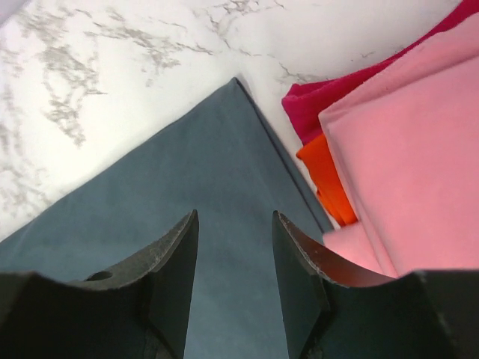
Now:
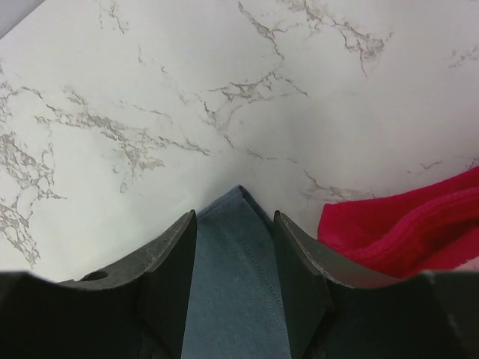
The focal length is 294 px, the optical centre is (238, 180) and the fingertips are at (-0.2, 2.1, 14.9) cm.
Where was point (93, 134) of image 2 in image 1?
[128, 43]
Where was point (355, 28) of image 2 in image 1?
out of view
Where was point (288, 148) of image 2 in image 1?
[269, 47]
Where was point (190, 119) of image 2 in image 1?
[200, 28]
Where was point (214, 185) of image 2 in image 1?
[216, 77]
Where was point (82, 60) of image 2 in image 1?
out of view
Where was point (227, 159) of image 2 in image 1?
[226, 57]
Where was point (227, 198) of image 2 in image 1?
[225, 87]
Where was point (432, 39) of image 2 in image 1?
out of view
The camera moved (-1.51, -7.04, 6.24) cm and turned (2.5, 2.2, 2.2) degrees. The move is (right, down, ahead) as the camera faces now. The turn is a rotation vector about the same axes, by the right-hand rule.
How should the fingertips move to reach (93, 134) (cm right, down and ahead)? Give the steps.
Match in image 1: (128, 43)
Lens distortion: small
Corrected for the turn = (128, 43) rotated by (-2.5, -2.2, -2.2) degrees = (112, 61)
Parallax in y = 61 - 134 = -73 px
Pixels from centre = 61 - 180 = -119 px
Depth = (focal length × move down - pixels from centre × move ahead) / parallax = (294 × (-7.04) - (-119) × 6.24) / (-73) = (-2069.76 - (-742.56)) / (-73) = -1327.2 / (-73) = 18.2 cm
Right of the camera = (x - centre x) × depth / focal length = (93 - 238) × 18.2 / 294 = -9.0 cm
Down from the camera = (y - centre y) × depth / focal length = (134 - 180) × 18.2 / 294 = -2.8 cm
From the fingertips = (right, down, depth) - fingertips = (-9.0, -2.8, 18.2) - (-0.2, 2.1, 14.9) = (-8.8, -4.9, 3.3) cm
If I closed now, would that point be between the fingertips? no
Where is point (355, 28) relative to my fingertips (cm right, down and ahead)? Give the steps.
Match in image 1: out of view, so can't triangulate
Depth ≈ 13.9 cm
Right of the camera = (x - centre x) × depth / focal length = (355 - 238) × 13.9 / 294 = 5.5 cm
Down from the camera = (y - centre y) × depth / focal length = (28 - 180) × 13.9 / 294 = -7.2 cm
From the fingertips = (right, down, depth) - fingertips = (5.5, -7.2, 13.9) - (-0.2, 2.1, 14.9) = (5.7, -9.3, -1.0) cm
If I closed now, would that point be between the fingertips? no
